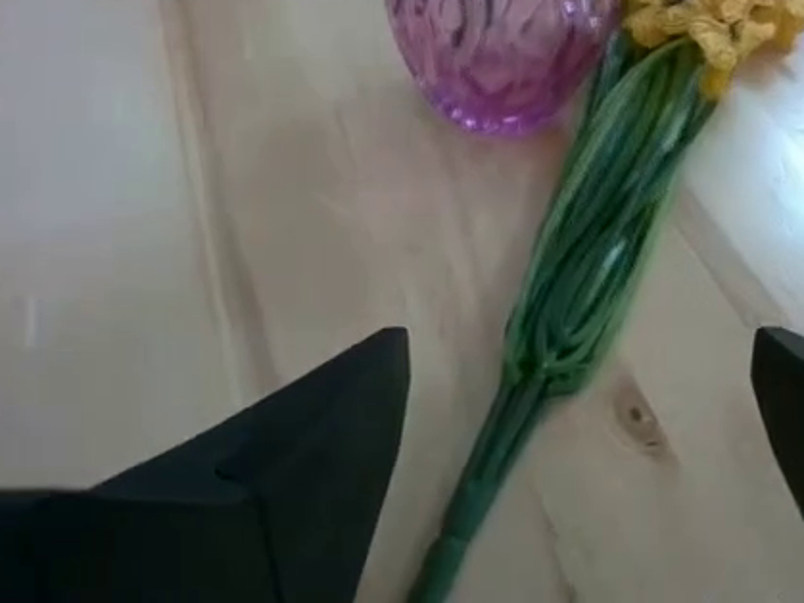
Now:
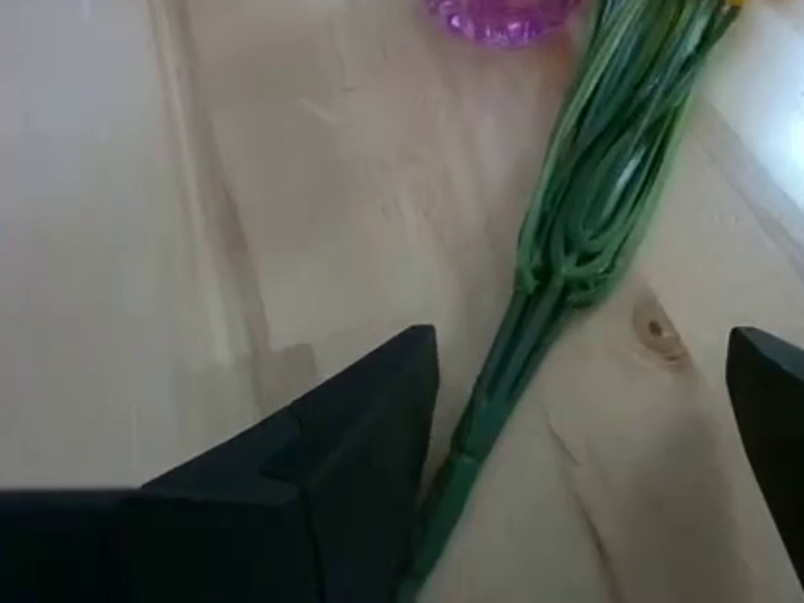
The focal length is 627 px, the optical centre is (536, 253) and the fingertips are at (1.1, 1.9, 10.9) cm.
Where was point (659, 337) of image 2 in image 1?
[638, 422]
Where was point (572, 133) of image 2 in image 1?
[559, 227]
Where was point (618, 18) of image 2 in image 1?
[605, 113]
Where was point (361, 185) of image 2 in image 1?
[370, 279]
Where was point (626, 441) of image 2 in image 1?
[608, 523]
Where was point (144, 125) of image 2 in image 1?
[171, 220]
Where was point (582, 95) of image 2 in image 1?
[569, 188]
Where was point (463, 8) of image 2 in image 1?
[463, 105]
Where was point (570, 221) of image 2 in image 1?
[553, 317]
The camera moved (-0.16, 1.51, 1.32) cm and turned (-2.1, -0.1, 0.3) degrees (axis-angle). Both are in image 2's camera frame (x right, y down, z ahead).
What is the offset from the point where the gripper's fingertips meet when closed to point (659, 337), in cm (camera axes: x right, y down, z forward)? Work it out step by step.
Same point in image 1: (638, 422)
Lens distortion: small
With the camera's turn undone = (638, 422) rotated by (2.1, 0.1, -0.3) degrees = (639, 397)
Disparity in y = 397 − 337 = 60 px
Pixels from centre = 397 − 253 = 144 px
Depth = (focal length × move down − pixels from centre × move ahead) ÷ disparity = (627 × 1.51 − 144 × 1.32) ÷ 60 = (946.77 − 190.08) ÷ 60 = 756.69 ÷ 60 = 12.6 cm
Right of the camera = (x − centre x) × depth ÷ focal length = (659 − 536) × 12.6 ÷ 627 = 2.5 cm
Down from the camera = (y − centre y) × depth ÷ focal length = (337 − 253) × 12.6 ÷ 627 = 1.7 cm
Offset = (right, down, depth) − fingertips = (2.5, 1.7, 12.6) − (1.1, 1.9, 10.9) = (1.4, -0.2, 1.7) cm
Between the fingers? no
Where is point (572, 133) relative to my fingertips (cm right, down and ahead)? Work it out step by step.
Same point in image 1: (559, 227)
Lens distortion: small
With the camera's turn undone = (559, 227) rotated by (2.1, 0.1, -0.3) degrees = (560, 204)
Disparity in y = 204 − 133 = 71 px
Pixels from centre = 204 − 253 = -49 px
Depth = (focal length × move down − pixels from centre × move ahead) ÷ disparity = (627 × 1.51 − (-49) × 1.32) ÷ 71 = (946.77 − (-64.68)) ÷ 71 = 1011.45 ÷ 71 = 14.2 cm
Right of the camera = (x − centre x) × depth ÷ focal length = (572 − 536) × 14.2 ÷ 627 = 0.8 cm
Down from the camera = (y − centre y) × depth ÷ focal length = (133 − 253) × 14.2 ÷ 627 = -2.7 cm
Offset = (right, down, depth) − fingertips = (0.8, -2.7, 14.2) − (1.1, 1.9, 10.9) = (-0.3, -4.6, 3.3) cm
Between the fingers? no
